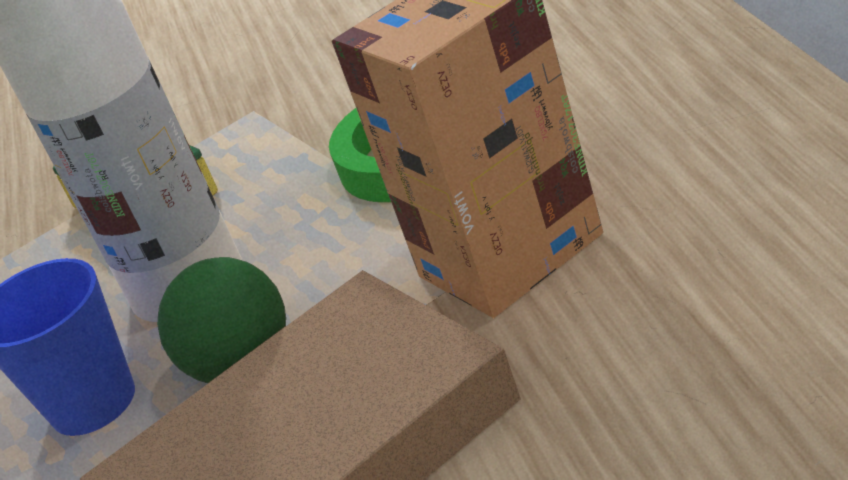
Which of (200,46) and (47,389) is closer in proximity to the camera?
(47,389)

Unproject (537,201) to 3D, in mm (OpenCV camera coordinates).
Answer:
(61, -21, 717)

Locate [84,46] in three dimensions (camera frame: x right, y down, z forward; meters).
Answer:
(-0.182, -0.104, 0.711)

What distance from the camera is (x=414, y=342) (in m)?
0.67

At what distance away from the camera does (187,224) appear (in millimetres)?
786

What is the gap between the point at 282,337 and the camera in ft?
2.32

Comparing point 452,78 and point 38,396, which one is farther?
point 38,396

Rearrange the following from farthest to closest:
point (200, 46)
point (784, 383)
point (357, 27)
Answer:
point (200, 46) > point (357, 27) > point (784, 383)

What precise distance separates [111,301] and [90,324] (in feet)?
0.45

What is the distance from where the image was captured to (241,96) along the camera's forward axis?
1032 millimetres

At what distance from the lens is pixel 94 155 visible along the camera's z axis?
0.74 metres

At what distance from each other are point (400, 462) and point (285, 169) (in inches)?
13.49

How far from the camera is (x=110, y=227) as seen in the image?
77.4 cm

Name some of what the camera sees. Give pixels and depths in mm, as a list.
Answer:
- cup (67,354): 710 mm
- box (473,142): 675 mm

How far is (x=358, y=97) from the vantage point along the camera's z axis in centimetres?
69.9

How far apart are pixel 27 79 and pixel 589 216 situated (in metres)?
0.32

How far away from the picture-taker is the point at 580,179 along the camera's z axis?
0.73 meters

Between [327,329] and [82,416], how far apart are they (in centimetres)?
15.4
